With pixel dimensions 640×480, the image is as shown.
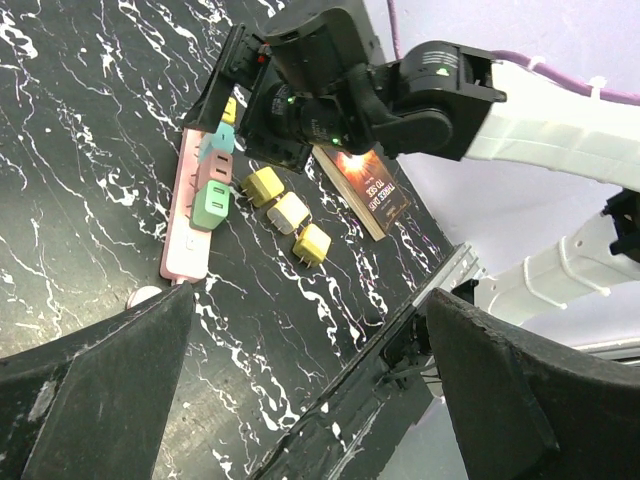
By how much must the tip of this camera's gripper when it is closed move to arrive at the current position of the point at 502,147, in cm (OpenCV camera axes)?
(14.5, -9.1, 14.4)

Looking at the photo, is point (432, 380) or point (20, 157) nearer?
point (20, 157)

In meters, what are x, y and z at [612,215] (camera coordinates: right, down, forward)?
(0.288, -0.026, 0.372)

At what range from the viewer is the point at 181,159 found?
46.2 centimetres

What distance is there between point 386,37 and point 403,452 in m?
0.723

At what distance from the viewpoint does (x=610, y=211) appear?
0.374 metres

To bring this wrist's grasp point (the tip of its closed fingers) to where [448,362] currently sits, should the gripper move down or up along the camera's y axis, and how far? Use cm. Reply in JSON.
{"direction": "down", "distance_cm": 1.9}

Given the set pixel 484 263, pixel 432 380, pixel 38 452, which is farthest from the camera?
pixel 484 263

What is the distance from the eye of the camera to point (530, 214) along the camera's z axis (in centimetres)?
73.6

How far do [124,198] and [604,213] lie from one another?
1.622 feet

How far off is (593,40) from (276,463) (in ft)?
2.385

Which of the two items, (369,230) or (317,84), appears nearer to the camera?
(317,84)

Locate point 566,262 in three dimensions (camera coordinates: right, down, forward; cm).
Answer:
(26.5, 2.1, 40.6)

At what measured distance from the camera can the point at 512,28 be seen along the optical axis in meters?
0.633

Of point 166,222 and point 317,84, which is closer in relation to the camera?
point 317,84

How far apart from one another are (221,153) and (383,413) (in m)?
0.400

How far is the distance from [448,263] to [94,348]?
0.756 meters

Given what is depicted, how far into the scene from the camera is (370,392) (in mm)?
537

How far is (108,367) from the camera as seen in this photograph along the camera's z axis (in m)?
0.087

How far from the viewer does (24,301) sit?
33.8cm

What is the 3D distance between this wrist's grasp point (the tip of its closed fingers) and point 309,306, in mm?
383

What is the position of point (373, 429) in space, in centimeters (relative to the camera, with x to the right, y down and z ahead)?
(8.0, 24.6, 51.4)

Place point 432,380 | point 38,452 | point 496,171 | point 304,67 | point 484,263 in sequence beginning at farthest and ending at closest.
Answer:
1. point 484,263
2. point 496,171
3. point 432,380
4. point 304,67
5. point 38,452

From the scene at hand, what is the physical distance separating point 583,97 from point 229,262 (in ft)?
1.242

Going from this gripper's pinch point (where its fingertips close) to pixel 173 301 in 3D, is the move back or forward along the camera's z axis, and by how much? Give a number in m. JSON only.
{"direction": "back", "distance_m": 0.021}

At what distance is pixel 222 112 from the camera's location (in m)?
0.376

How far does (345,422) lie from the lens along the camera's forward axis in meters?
0.494
